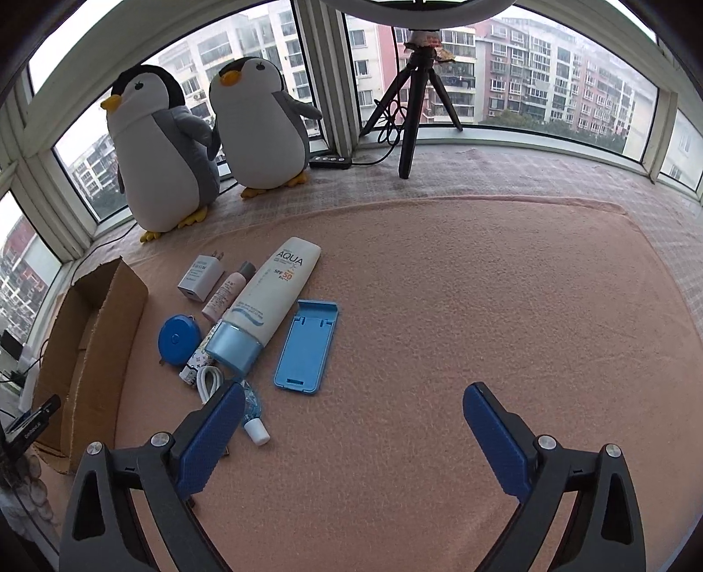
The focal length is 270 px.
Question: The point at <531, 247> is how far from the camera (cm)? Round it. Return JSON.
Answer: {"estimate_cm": 25}

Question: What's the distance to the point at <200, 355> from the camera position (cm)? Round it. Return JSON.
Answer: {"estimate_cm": 21}

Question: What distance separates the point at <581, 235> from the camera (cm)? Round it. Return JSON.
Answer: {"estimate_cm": 25}

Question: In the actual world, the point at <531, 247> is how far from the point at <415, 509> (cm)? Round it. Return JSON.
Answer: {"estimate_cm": 27}

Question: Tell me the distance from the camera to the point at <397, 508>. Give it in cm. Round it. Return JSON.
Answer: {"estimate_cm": 14}

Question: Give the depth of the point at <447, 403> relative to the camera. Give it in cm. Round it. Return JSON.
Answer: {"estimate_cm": 18}

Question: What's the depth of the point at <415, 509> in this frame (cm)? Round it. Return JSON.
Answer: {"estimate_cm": 14}

